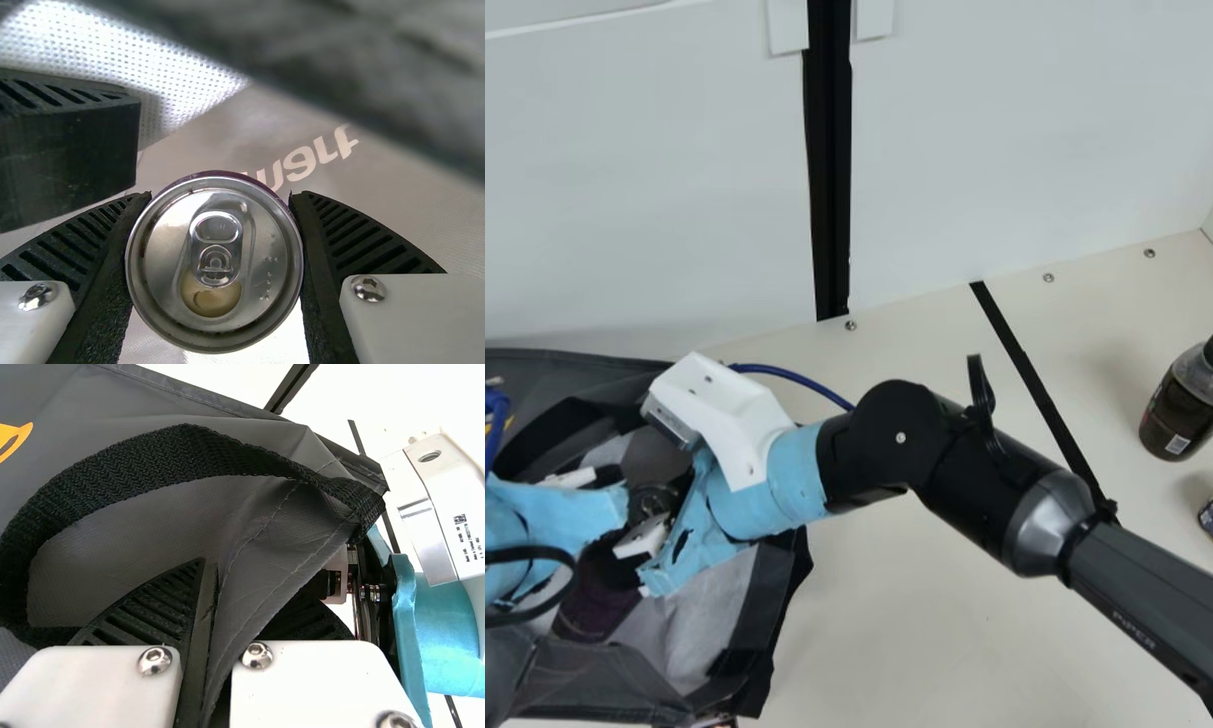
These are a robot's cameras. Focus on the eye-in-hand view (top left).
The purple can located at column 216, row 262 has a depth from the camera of 9.0 cm.
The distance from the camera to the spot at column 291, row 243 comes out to 9.3 cm.
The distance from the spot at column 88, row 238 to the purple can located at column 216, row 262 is 3.9 cm.
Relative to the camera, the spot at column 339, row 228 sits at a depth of 9.5 cm.
